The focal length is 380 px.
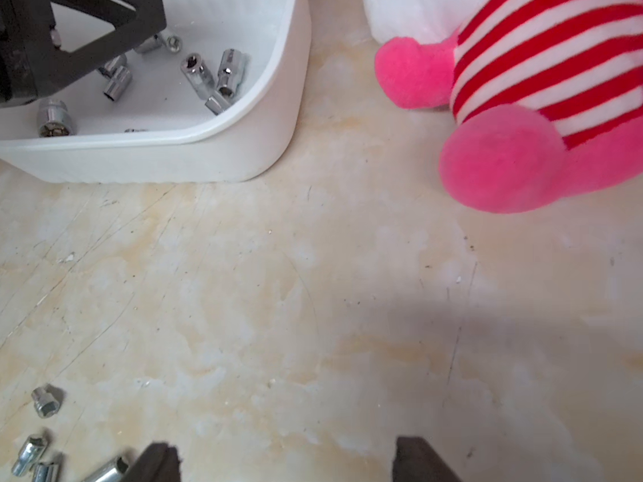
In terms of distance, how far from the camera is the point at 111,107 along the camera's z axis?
11.89 inches

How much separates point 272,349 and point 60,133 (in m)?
0.241

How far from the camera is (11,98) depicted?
151 millimetres

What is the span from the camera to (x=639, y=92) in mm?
158

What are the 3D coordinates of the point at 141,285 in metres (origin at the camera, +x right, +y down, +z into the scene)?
(-0.117, 0.027, 0.237)

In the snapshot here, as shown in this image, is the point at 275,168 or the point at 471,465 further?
the point at 275,168

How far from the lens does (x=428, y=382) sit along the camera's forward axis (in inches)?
7.33

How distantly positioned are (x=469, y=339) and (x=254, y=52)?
23.3 cm

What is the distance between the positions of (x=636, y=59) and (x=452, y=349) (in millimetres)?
127

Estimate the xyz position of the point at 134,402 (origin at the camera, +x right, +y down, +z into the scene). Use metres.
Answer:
(-0.108, 0.087, 0.208)

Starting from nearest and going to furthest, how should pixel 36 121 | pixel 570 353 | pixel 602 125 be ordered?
pixel 602 125, pixel 570 353, pixel 36 121

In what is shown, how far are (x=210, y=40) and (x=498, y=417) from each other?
304 mm

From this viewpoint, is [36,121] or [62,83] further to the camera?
[36,121]

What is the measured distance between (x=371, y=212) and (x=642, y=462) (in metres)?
0.150

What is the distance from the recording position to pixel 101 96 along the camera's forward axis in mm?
309

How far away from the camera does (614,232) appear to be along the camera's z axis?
0.197 metres

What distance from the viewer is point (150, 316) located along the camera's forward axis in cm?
22.7

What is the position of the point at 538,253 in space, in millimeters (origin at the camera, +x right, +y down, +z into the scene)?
(104, 6, 200)

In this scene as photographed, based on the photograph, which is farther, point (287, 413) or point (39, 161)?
point (39, 161)

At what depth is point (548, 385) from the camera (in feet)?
0.584

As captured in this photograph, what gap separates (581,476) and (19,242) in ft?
1.197

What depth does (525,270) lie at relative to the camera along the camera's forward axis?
198mm

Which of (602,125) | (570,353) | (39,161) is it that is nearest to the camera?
(602,125)
